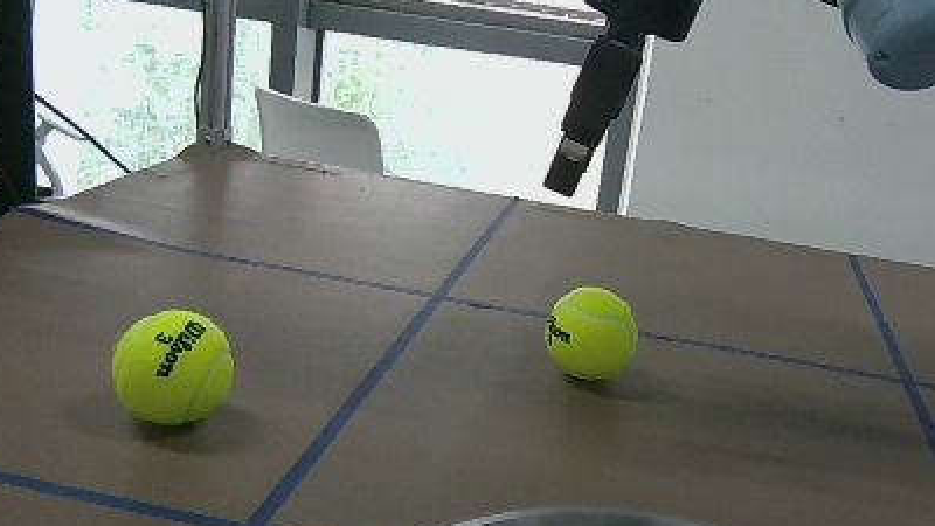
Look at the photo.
How wide is the ball at pixel <169, 363>, for grasping purposes? Use a full sentence. Edge to edge, the ball at pixel <169, 363> spans 2.6 in.
